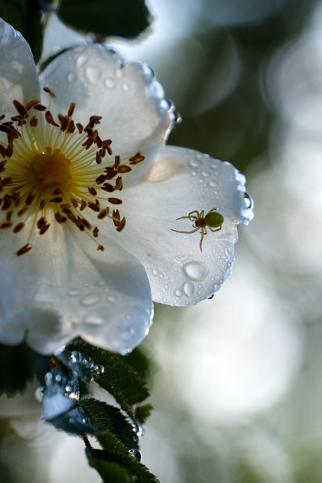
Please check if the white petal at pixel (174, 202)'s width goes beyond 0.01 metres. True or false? True.
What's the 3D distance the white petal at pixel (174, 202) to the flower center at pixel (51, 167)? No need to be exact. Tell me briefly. About 0.02 metres, straight-line.
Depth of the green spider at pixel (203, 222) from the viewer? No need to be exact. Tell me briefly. 0.09 metres or so.
